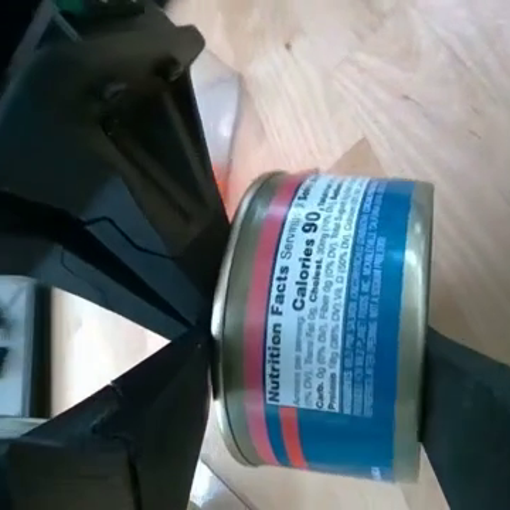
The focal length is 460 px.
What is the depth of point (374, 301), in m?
0.09
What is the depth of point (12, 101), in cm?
7.2
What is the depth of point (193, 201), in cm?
9.7
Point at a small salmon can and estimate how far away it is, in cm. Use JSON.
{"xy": [327, 325], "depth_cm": 9.0}
